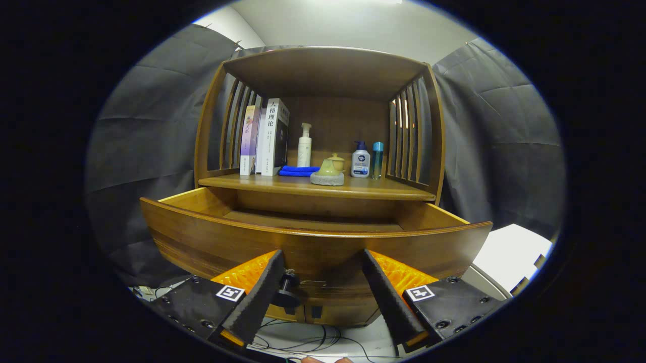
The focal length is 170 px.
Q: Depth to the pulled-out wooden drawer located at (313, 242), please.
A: roughly 14 cm
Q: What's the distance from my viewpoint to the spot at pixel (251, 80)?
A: roughly 39 cm
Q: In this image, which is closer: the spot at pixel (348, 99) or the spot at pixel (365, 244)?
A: the spot at pixel (365, 244)
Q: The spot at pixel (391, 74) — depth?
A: roughly 34 cm
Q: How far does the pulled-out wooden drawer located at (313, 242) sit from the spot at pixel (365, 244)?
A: roughly 5 cm
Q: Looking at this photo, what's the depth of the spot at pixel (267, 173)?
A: roughly 45 cm
